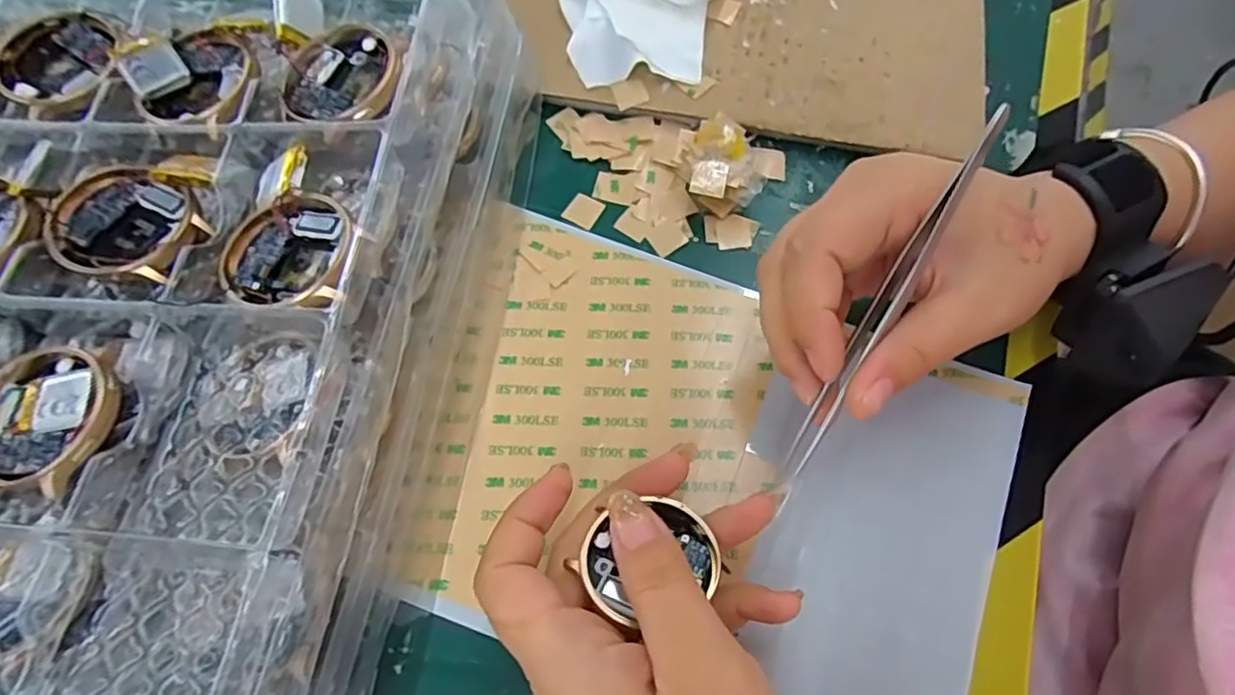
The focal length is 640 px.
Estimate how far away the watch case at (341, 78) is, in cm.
23.3
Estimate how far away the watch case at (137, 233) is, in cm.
21.9
